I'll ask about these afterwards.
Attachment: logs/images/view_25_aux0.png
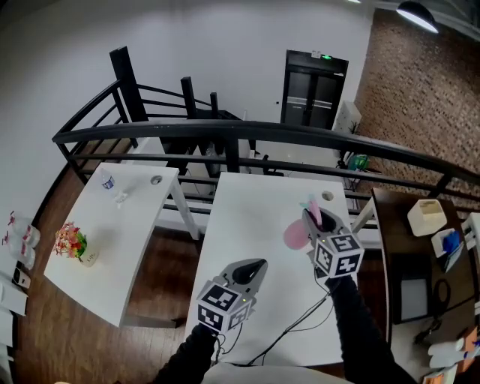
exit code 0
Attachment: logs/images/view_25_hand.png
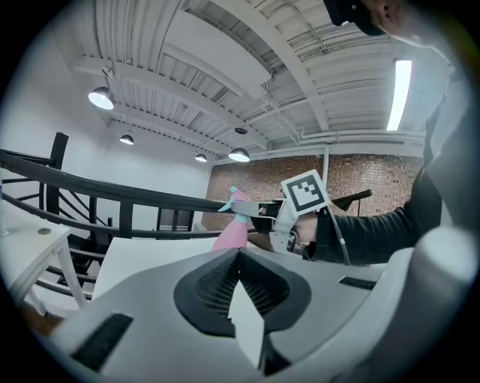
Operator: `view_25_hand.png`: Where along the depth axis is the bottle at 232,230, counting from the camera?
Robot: It's 0.27 metres away.
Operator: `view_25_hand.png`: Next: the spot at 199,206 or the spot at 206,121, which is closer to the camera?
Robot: The spot at 199,206 is closer.
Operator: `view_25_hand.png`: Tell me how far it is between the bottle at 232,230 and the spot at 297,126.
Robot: Somewhere around 4.00 metres.
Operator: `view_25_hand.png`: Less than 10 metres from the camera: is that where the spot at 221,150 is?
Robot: Yes.
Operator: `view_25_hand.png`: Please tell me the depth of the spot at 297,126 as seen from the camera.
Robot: Close to 3.10 metres.
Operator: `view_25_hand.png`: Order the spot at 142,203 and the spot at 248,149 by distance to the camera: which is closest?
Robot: It looks like the spot at 142,203 is nearer.
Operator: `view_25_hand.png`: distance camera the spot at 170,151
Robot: I'd say 4.82 metres.
